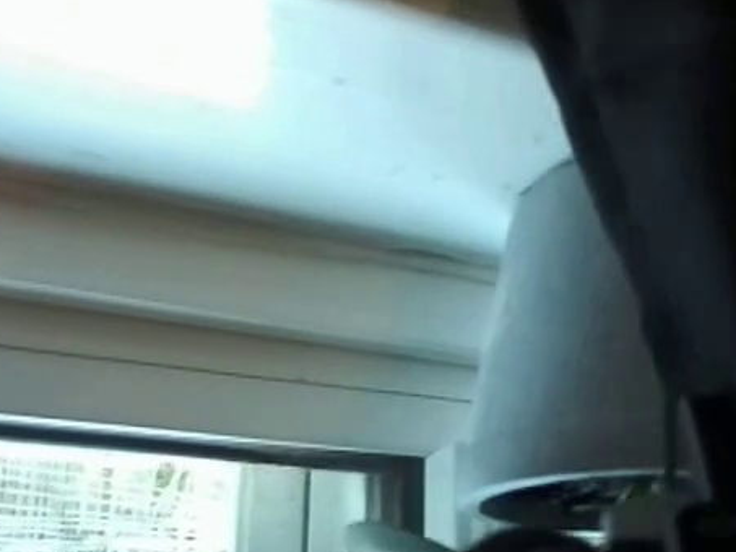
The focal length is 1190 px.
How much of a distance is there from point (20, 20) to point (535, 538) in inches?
5.16

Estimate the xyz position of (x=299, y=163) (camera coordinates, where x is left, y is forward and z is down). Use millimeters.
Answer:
(13, 247, -23)

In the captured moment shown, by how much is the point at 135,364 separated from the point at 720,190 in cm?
15.6

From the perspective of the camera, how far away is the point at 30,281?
256mm

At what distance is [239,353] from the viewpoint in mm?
280

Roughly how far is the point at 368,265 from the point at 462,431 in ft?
0.167

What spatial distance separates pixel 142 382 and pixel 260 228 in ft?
0.140

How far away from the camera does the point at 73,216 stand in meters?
0.258

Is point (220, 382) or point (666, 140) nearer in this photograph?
point (666, 140)

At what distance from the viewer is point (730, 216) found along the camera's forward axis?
0.152 m

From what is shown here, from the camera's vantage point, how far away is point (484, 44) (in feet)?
0.668

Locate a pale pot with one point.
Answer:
(564, 359)

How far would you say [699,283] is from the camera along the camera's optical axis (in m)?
0.155

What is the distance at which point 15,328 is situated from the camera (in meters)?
0.264

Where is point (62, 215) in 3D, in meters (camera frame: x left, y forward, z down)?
(0.061, 0.258, -0.012)

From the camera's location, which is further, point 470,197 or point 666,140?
point 470,197

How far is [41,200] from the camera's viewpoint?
0.840ft

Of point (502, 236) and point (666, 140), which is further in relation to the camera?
point (502, 236)
